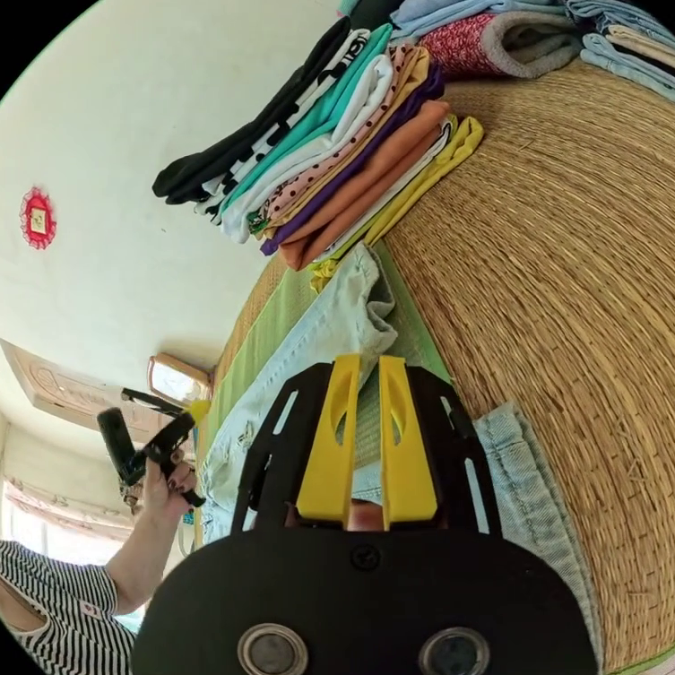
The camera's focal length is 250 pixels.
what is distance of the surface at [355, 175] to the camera Approximately 26.4 cm
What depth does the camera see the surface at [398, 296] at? Approximately 25.7 cm
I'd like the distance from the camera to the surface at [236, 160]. Approximately 24.1 cm
